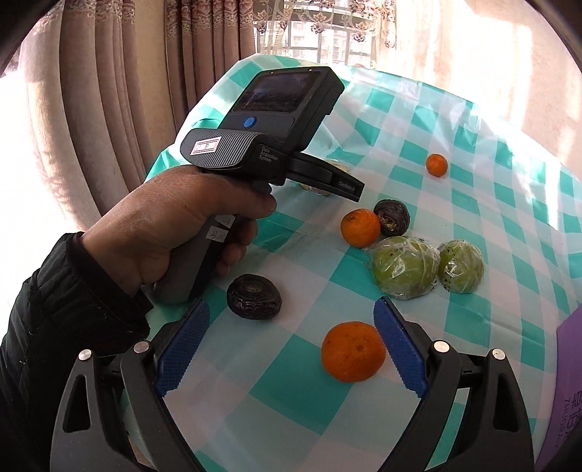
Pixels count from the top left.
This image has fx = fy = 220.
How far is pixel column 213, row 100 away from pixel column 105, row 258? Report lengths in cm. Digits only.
27.8
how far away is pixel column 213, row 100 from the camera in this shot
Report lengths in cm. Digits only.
27.0
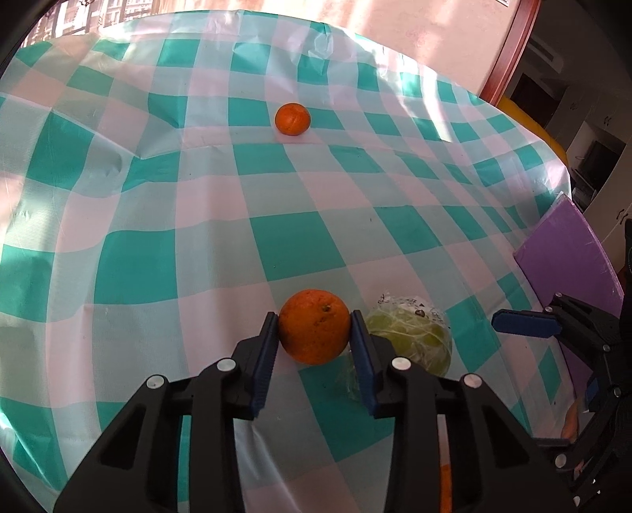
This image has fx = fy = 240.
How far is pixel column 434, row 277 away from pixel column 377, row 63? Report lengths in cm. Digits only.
41.8
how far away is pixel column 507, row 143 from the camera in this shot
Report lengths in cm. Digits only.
35.5
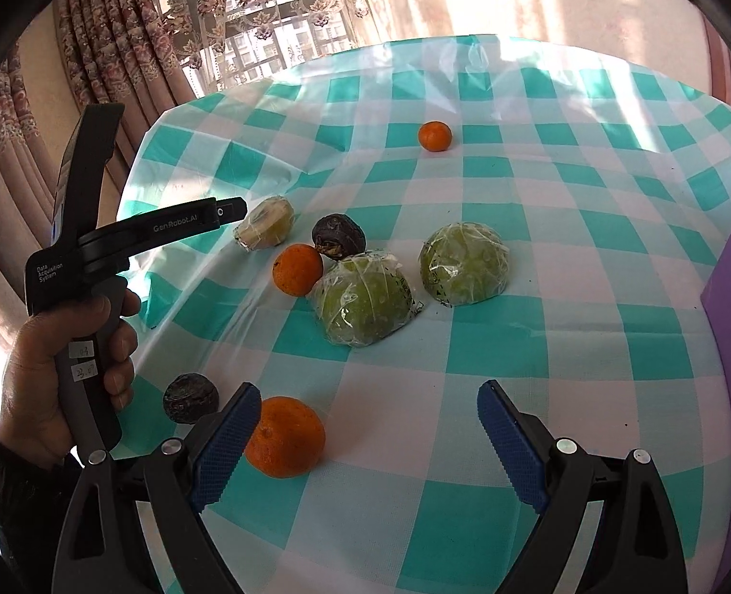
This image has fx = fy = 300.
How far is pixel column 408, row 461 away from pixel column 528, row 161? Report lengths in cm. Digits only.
33.4
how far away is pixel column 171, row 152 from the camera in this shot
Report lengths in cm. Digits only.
28.7
